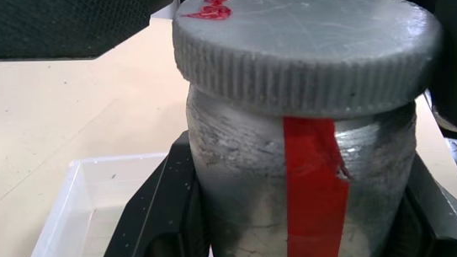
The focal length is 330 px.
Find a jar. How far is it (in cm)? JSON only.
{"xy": [306, 196], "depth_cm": 5.7}
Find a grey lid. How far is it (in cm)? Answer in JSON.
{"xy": [306, 27], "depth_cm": 5.9}
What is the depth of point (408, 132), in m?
0.060
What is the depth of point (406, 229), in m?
0.064
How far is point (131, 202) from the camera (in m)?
0.065
